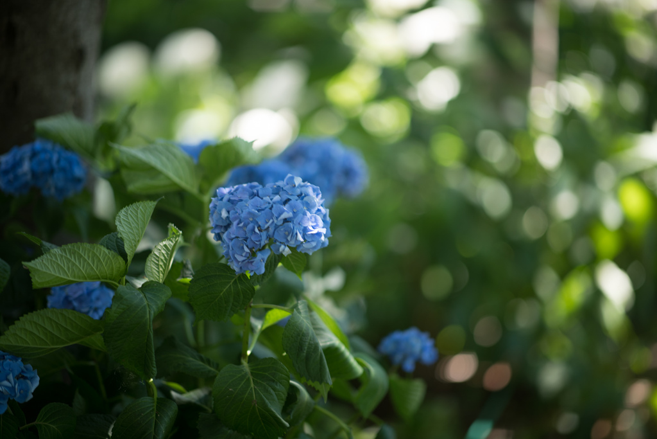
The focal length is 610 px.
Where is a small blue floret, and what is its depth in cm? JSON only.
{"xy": [409, 348], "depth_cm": 96.0}
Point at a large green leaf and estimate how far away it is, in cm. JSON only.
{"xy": [76, 266], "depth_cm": 67.7}
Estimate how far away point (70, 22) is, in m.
1.02
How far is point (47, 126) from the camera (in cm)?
90.1
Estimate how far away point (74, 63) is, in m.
1.05
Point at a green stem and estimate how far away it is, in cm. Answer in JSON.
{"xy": [246, 333], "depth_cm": 73.5}
